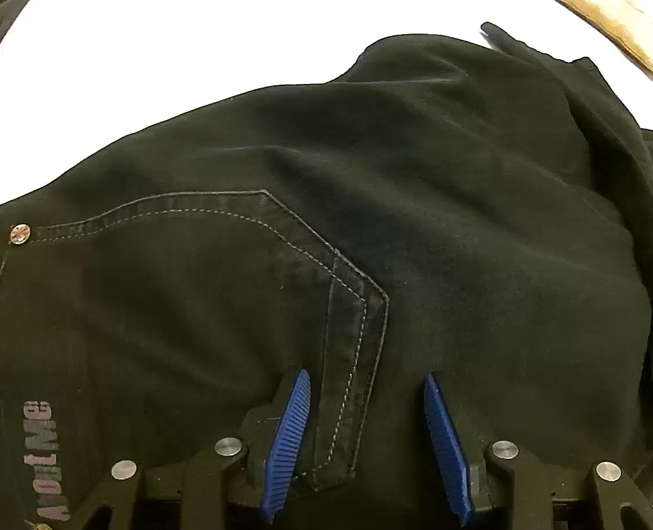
Q1. Less than 20 centimeters between the lens and the black pants seen at <352, 242>?
A1. yep

Q2. Checking: how far is the spot at pixel <388, 380> from my camera right now? Answer in cm. Digits only.
A2. 11.7

Q3. need distance the spot at pixel <600, 480> to the black pants seen at <352, 242>
Answer in cm. Digits only.
A3. 11.5

